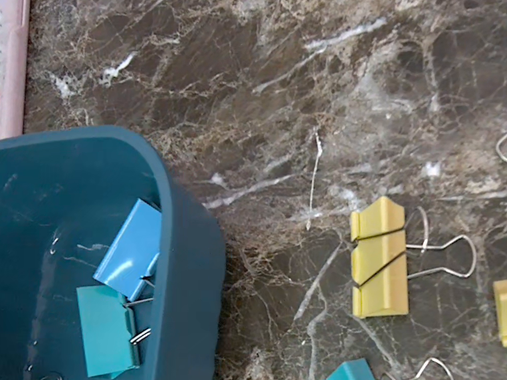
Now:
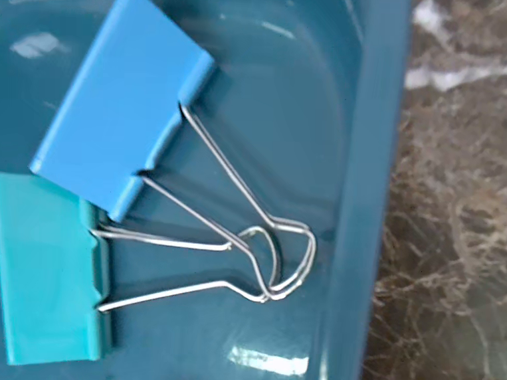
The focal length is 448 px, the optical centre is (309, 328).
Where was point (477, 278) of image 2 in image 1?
[256, 276]
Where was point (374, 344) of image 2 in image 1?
[220, 321]
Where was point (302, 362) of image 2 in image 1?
hidden
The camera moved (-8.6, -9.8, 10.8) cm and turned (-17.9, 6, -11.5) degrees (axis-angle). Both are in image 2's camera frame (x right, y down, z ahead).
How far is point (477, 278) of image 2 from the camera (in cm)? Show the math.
Same point in image 1: (256, 276)
Lens distortion: small
With the camera's turn undone = (256, 276) rotated by (17.9, -6, 11.5) degrees = (228, 106)
Shift in x = 228 - 477 = -249 px
Pixels from centre = 228 - 309 = -81 px
Depth = (focal length · move right - pixels from centre · move ahead) / shift = (448 · (-8.6) - (-81) · 10.8) / (-249) = (-3852.8 - (-874.8)) / (-249) = -2978 / (-249) = 12.0 cm
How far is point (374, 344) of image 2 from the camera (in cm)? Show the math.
Same point in image 1: (220, 321)
Lens distortion: small
With the camera's turn undone = (220, 321) rotated by (17.9, -6, 11.5) degrees = (181, 149)
Shift in y = 149 - 344 = -195 px
Pixels from centre = 149 - 328 = -179 px
Depth = (focal length · move down - pixels from centre · move ahead) / shift = (448 · (-9.8) - (-179) · 10.8) / (-195) = (-4390.4 - (-1933.2)) / (-195) = -2457.2 / (-195) = 12.6 cm
